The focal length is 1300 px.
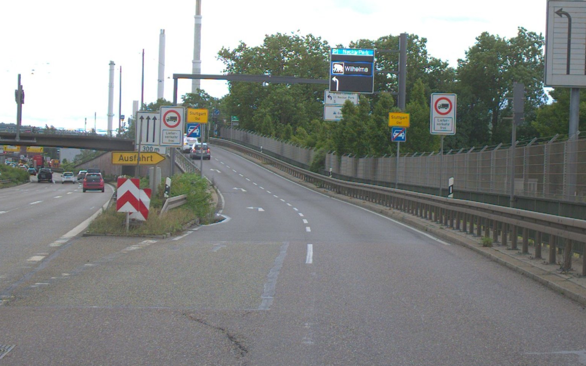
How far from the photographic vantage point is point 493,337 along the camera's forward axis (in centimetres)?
1222

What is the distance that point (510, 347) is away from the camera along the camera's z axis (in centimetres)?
1162

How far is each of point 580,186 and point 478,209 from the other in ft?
25.5

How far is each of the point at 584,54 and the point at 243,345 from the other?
1587cm

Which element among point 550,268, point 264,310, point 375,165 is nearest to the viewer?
point 264,310

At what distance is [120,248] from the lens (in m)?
25.0

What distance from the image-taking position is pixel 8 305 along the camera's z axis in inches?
569

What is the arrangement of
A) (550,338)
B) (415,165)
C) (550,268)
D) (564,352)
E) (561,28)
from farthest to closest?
(415,165)
(561,28)
(550,268)
(550,338)
(564,352)

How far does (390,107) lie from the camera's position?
2639 inches

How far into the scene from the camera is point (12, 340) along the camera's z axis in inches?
442

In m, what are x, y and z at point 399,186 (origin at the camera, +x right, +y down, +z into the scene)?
(4.92, 0.13, 60.09)

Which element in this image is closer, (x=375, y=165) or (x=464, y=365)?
(x=464, y=365)

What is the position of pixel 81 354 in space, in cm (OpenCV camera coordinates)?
(-170, 137, 1040)

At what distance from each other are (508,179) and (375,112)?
4081 cm

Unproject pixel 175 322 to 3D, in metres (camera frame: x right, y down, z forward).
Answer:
(-1.16, 1.37, 12.81)

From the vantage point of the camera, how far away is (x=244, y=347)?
11.3 meters

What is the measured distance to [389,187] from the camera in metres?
63.9

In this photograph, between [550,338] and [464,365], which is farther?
[550,338]

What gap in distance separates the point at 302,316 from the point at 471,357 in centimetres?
293

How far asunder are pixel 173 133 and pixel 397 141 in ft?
67.1

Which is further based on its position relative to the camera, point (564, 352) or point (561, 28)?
point (561, 28)

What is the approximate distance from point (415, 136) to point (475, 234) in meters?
24.6

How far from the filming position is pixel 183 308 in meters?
14.1
